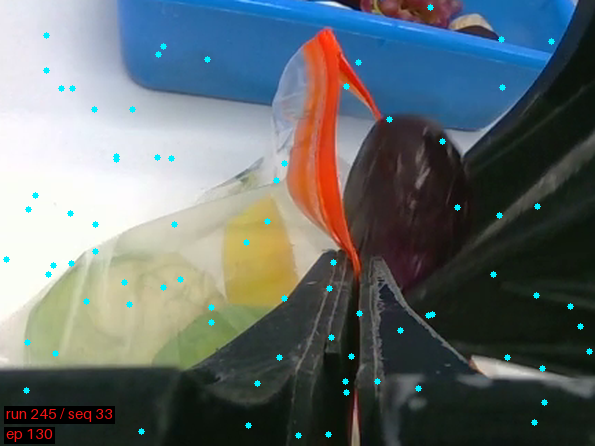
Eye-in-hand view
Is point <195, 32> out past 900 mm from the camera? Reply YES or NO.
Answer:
NO.
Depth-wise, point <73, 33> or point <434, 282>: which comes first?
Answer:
Point <434, 282>.
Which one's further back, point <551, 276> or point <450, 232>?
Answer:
Point <450, 232>.
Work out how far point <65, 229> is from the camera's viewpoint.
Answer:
~396 mm.
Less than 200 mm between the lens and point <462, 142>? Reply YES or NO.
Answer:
NO.
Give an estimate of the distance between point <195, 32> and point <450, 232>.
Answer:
~275 mm.
